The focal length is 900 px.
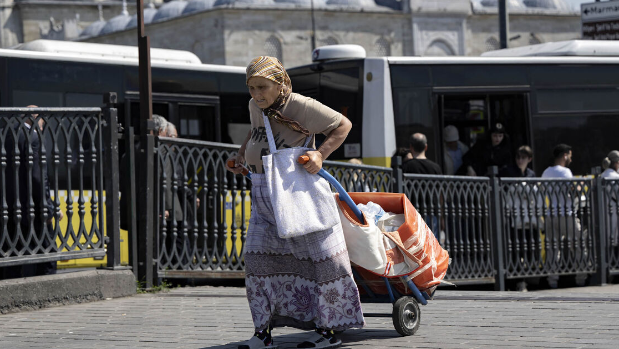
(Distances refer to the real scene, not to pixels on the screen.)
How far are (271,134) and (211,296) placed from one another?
2.86 metres

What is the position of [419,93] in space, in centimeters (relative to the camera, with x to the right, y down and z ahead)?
(148, -109, 1211)

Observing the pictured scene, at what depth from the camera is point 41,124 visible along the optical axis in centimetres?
676

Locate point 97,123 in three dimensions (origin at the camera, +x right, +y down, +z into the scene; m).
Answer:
(-1.64, -0.39, 7.02)

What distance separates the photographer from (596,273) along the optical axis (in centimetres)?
1026

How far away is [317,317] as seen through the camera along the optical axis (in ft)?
15.1

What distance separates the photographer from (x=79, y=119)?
6909 mm

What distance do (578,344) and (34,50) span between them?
949 cm

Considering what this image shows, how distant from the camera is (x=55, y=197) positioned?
6.75 m

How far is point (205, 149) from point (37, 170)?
4.84 feet

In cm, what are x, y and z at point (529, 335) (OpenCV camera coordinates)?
(117, 86, 480)

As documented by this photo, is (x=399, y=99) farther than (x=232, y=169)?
Yes

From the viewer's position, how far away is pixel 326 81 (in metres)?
12.6

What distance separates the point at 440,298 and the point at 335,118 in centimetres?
254

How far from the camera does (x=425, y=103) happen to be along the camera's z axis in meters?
12.1

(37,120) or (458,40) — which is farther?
(458,40)

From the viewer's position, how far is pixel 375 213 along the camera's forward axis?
501 cm

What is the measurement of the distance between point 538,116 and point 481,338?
26.9ft

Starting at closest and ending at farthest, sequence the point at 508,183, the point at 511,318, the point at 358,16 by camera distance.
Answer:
the point at 511,318
the point at 508,183
the point at 358,16

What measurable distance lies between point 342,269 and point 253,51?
51.4 m

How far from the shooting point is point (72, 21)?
225 ft

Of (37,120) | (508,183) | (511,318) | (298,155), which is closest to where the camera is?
(298,155)

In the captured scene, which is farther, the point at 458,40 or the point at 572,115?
the point at 458,40
